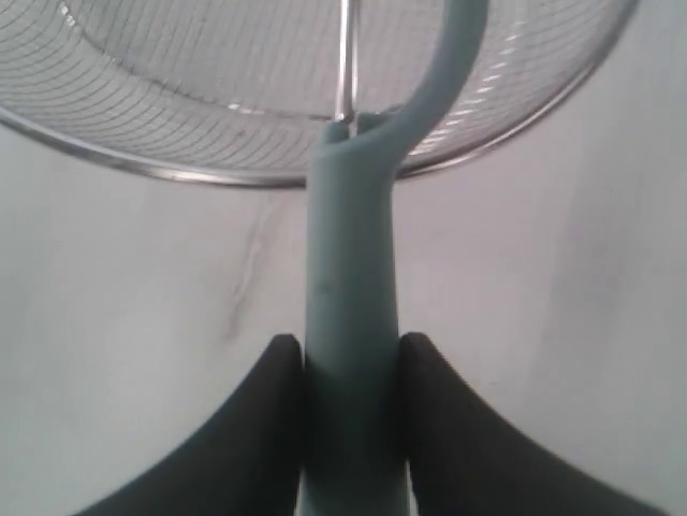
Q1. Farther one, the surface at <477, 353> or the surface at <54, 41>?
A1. The surface at <54, 41> lies farther out.

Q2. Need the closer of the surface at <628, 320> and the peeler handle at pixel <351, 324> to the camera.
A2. That would be the peeler handle at pixel <351, 324>.

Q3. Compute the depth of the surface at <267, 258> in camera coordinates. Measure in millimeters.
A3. Estimated at 229 mm.

